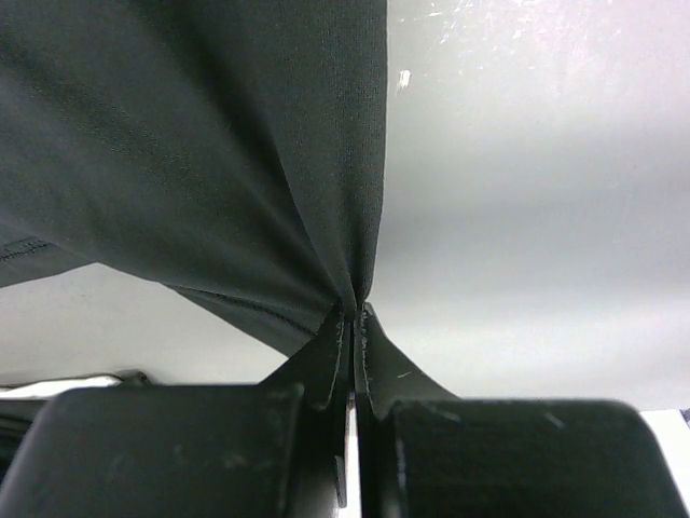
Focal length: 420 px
Q: So how far away from us is point column 573, row 363 in this picture (metres)?
A: 0.265 m
Q: Of the two, point column 146, row 263 and point column 49, row 191, which one is farther back?
A: point column 146, row 263
Q: Could you estimate how far point column 346, row 256 is from the camera (metres)?
A: 0.143 m
Q: Between point column 477, row 222 and point column 421, row 220, what's the distance (metres)?
A: 0.022 m
Q: If I'm looking through this camera, how far away is point column 477, row 222 (metres)?
A: 0.160 m
Q: How far into the scene is point column 421, row 220, counting from the camera (metres)?
A: 0.158 m
